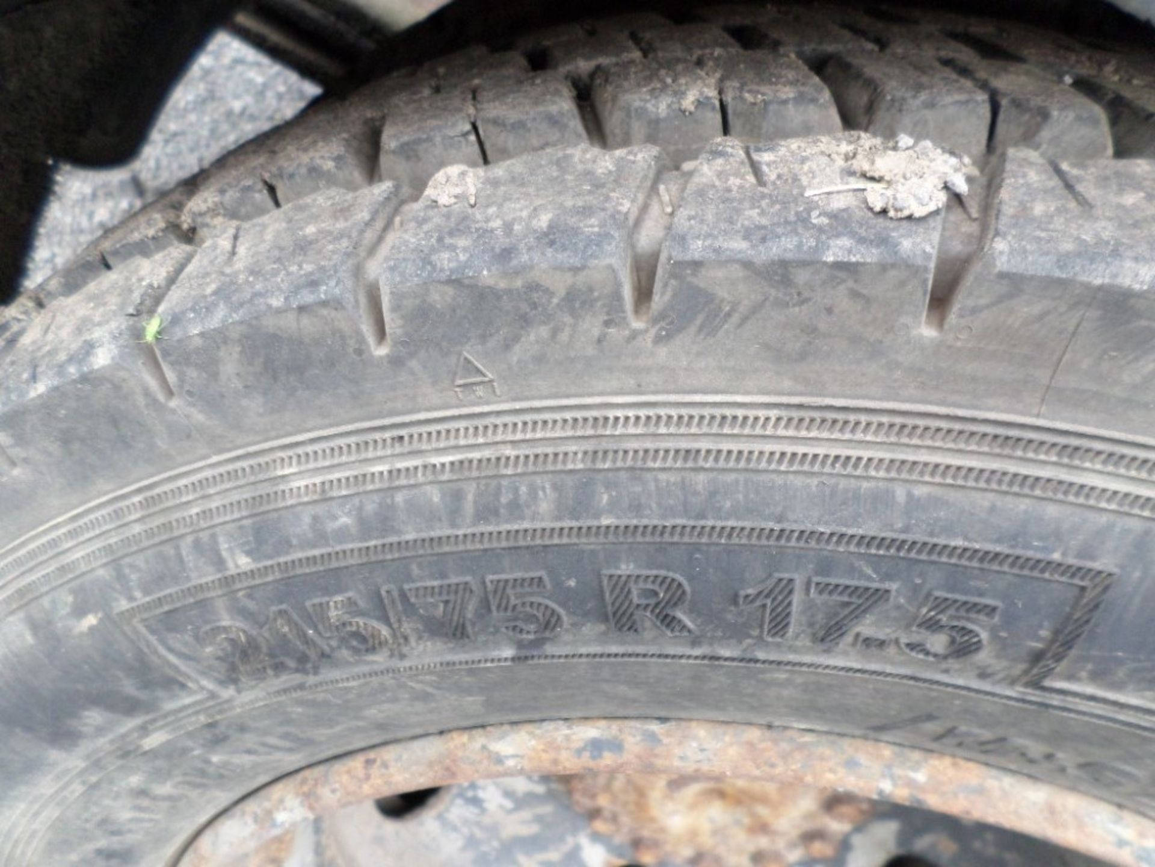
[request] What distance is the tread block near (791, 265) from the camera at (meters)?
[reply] 0.412 meters
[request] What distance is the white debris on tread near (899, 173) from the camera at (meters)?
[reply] 0.430 meters
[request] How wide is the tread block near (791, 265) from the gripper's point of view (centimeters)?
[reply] 7.1 centimeters
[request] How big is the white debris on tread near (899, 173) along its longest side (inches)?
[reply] 1.6 inches
